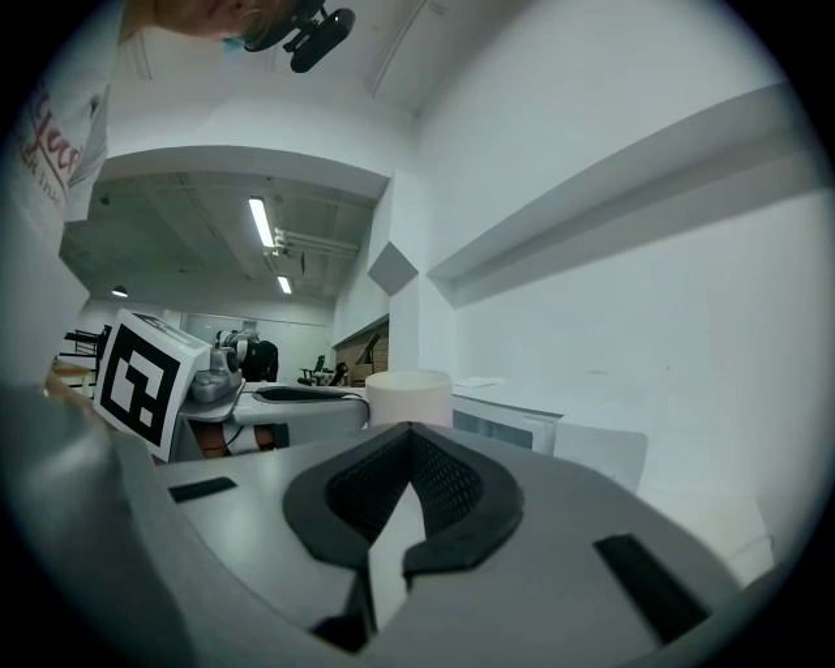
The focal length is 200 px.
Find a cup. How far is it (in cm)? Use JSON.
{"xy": [409, 398], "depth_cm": 15.8}
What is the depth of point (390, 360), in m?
1.153
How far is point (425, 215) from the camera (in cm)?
95.9
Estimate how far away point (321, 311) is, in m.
5.213
